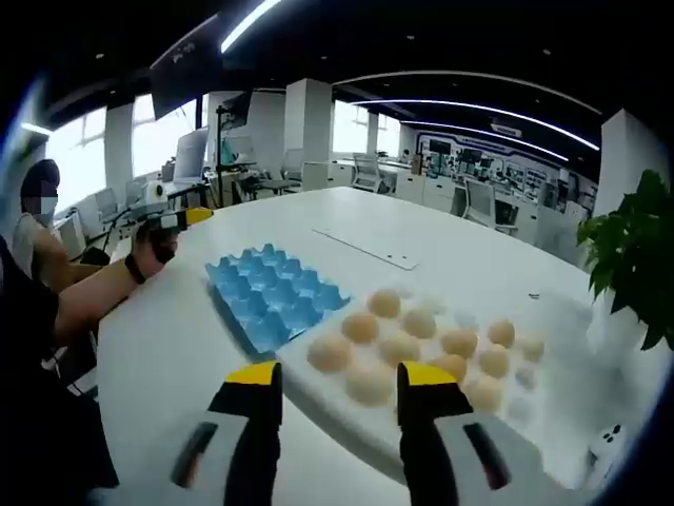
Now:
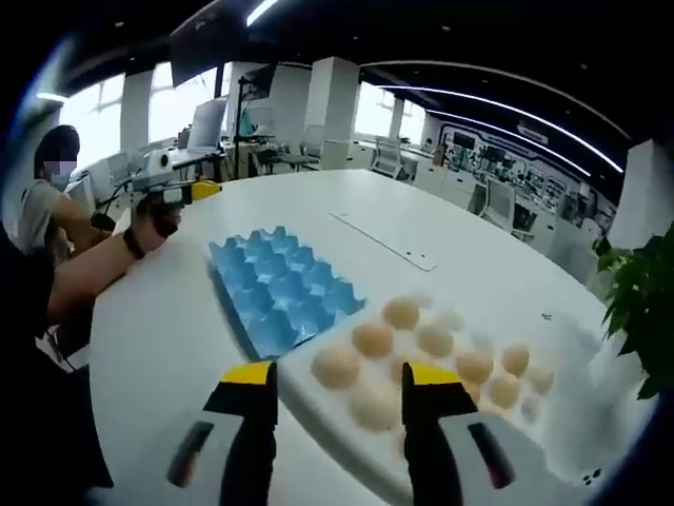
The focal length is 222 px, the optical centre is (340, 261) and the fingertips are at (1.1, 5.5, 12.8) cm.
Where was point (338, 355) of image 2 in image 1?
[330, 343]
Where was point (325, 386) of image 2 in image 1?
[320, 370]
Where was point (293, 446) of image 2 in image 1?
[295, 431]
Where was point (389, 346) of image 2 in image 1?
[375, 332]
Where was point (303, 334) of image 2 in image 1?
[296, 330]
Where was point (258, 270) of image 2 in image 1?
[251, 281]
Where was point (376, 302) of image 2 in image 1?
[361, 296]
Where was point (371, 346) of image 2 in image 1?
[359, 333]
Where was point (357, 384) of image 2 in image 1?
[349, 366]
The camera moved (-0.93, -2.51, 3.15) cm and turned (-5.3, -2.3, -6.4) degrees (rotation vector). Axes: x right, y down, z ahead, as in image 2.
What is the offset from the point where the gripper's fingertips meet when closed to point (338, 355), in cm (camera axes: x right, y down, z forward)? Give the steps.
In image 1: (330, 343)
Lens distortion: small
With the camera's turn undone = (330, 343) rotated by (5.3, 2.3, 6.4) degrees = (331, 319)
Disparity in y = 319 - 355 = -36 px
Pixels from centre = 319 - 261 = 58 px
Depth = (focal length * move down - pixels from centre * move ahead) / disparity = (222 * (-2.51) - 58 * 3.15) / (-36) = (-557.22 - 182.7) / (-36) = -739.92 / (-36) = 20.6 cm
Right of the camera ~ -0.2 cm
Down from the camera ~ 9.3 cm
Offset = (right, down, depth) - fingertips = (-0.2, 9.3, 20.6) - (1.1, 5.5, 12.8) = (-1.3, 3.8, 7.8) cm
Between the fingers? no
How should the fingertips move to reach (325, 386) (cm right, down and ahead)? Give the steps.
In image 1: (320, 370)
Lens distortion: too large to triangulate
Depth ~ 17.1 cm
Right of the camera ~ -1.3 cm
Down from the camera ~ 10.9 cm
Offset = (right, down, depth) - fingertips = (-1.3, 10.9, 17.1) - (1.1, 5.5, 12.8) = (-2.4, 5.4, 4.3) cm
Between the fingers? no
